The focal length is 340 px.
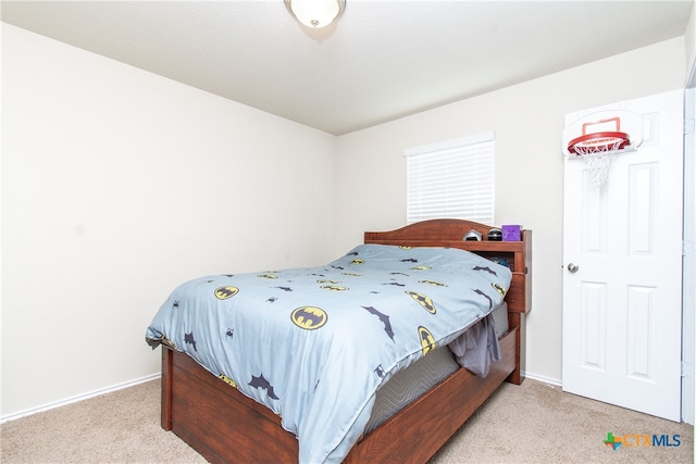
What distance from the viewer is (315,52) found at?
2.26 m

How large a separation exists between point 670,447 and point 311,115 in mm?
3515

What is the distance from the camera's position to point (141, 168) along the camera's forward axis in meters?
2.54

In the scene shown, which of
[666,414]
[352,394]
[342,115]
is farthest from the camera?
[342,115]

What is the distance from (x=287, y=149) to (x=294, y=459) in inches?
116

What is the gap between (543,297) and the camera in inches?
102

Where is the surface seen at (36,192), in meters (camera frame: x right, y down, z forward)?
(-1.95, -0.24, 2.10)

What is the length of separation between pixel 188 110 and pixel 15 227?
4.69 ft

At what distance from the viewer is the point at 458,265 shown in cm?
238

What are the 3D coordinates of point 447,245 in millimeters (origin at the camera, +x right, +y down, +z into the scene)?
(846, 111, 2854)

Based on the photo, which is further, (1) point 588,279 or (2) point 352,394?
(1) point 588,279

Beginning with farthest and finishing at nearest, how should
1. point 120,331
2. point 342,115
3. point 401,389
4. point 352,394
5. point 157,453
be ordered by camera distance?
1. point 342,115
2. point 120,331
3. point 157,453
4. point 401,389
5. point 352,394

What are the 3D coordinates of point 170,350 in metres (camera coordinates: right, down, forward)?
(-0.96, 0.64, 1.81)

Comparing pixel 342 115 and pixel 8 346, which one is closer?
pixel 8 346

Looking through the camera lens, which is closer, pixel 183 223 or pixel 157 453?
pixel 157 453

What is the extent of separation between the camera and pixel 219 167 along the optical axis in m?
2.99

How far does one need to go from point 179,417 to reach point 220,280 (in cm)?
73

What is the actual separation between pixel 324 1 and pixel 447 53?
975 mm

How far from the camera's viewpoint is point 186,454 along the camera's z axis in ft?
5.38

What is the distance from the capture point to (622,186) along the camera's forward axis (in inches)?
85.3

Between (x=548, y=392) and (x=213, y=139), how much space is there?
3297 mm

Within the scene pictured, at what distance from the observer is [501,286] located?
7.17ft

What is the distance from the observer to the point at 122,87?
244 centimetres
